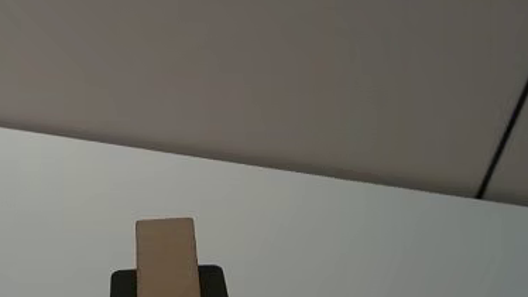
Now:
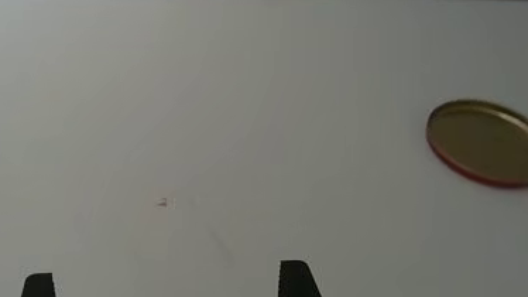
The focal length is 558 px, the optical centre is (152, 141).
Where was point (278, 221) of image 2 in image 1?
out of view
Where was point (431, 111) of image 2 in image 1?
out of view
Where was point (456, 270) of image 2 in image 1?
out of view
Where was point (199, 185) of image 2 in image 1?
out of view
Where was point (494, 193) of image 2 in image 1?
out of view
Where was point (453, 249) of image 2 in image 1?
out of view
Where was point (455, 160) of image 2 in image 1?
out of view
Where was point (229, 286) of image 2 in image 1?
out of view
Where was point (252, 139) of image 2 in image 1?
out of view
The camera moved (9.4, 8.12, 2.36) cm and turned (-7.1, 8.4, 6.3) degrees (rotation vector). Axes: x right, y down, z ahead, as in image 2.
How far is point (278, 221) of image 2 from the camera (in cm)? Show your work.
Same point in image 1: out of view, so can't triangulate
Depth by eye ≈ 27.6 cm
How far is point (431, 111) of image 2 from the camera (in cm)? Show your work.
Same point in image 1: out of view, so can't triangulate
Depth by eye ≈ 31.3 cm
